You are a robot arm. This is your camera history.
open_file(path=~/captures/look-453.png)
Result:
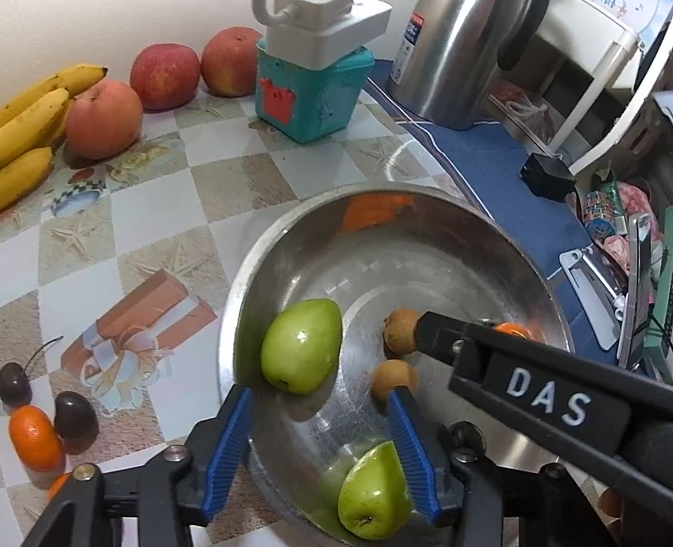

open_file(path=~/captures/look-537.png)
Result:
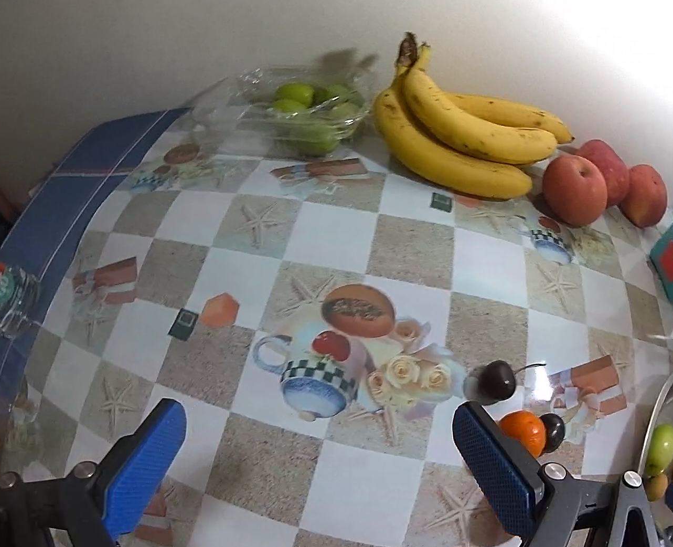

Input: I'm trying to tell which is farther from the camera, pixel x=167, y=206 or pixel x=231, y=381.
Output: Comparing how far pixel x=167, y=206 and pixel x=231, y=381 are from the camera, the farther is pixel x=167, y=206.
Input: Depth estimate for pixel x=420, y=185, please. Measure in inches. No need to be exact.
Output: The distance from the camera to pixel x=420, y=185 comes out to 12 inches.
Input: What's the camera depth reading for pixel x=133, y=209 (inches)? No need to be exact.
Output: The camera is separated from pixel x=133, y=209 by 12 inches.
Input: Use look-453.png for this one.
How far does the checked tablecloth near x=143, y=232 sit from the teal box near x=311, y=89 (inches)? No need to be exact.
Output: Taking depth into account, the teal box near x=311, y=89 and the checked tablecloth near x=143, y=232 are 6 inches apart.
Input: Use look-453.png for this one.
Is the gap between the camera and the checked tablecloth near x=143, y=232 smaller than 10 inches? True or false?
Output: true
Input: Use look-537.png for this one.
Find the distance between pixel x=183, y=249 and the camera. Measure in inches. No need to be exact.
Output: Looking through the camera, pixel x=183, y=249 is about 11 inches away.
